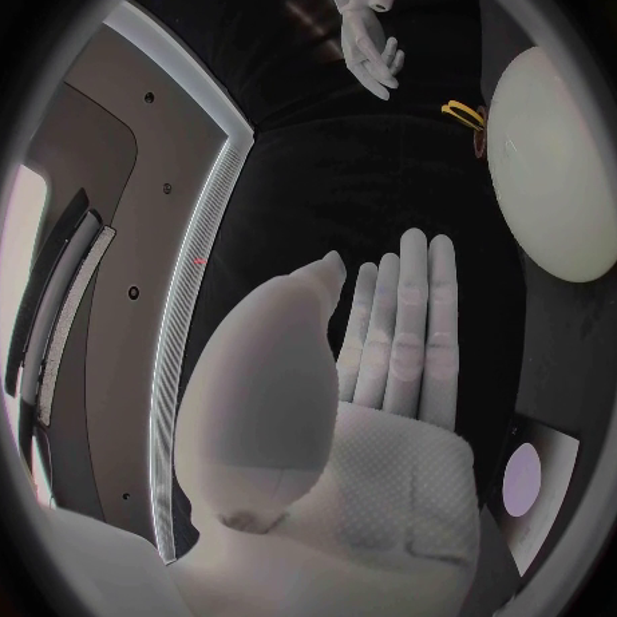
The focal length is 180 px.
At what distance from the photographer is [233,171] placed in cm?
134.5

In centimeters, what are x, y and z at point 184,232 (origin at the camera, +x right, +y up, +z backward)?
(-95.7, 47.0, -116.5)

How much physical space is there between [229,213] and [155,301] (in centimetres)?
79.8

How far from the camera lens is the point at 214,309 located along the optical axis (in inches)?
46.83

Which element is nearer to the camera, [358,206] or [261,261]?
[358,206]

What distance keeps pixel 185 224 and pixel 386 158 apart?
138.6 cm

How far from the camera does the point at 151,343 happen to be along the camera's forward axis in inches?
42.73

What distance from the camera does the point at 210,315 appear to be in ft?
3.957

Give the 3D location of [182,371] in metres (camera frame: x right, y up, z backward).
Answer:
(-1.074, -0.424, -1.298)

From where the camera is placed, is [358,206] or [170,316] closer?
[358,206]

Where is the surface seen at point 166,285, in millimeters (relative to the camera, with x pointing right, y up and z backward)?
(-1070, 140, -1128)

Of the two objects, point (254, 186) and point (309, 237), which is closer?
point (309, 237)

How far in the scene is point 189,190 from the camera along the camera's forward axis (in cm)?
110.9

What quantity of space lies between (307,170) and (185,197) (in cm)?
93.5

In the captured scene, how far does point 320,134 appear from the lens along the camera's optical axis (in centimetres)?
94.9

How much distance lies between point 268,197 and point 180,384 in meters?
1.401

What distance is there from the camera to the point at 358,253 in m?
0.697

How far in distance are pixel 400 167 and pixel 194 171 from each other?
4.573 feet

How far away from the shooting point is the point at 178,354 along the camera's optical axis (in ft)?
4.105

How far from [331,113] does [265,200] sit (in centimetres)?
64.6

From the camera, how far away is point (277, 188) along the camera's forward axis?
1058 mm
